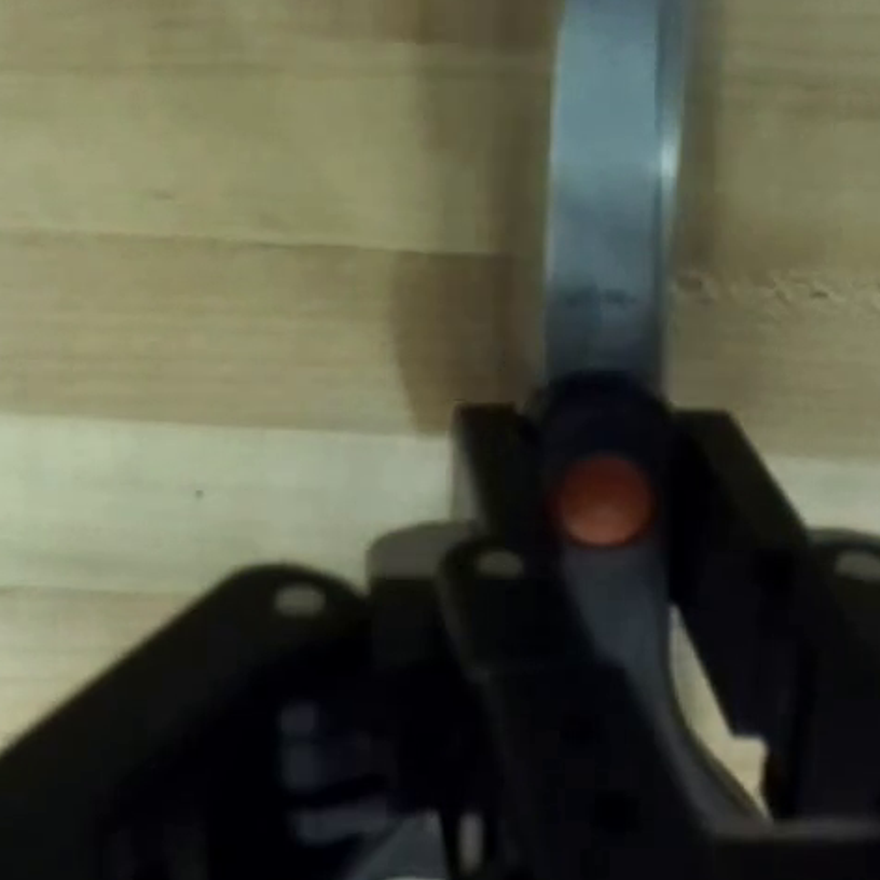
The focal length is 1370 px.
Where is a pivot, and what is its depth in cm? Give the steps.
Location: (603, 500)
Edge pixels: (605, 453), (605, 547)
Span in pixels = 547 - 453 = 94 px
Real span ~ 1.1 cm
Distance from the camera = focal length * real span / span in pixels = 1370 * 1.1 / 94 = 16.0 cm
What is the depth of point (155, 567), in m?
0.192
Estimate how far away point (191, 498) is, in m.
0.189
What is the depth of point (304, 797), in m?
0.118
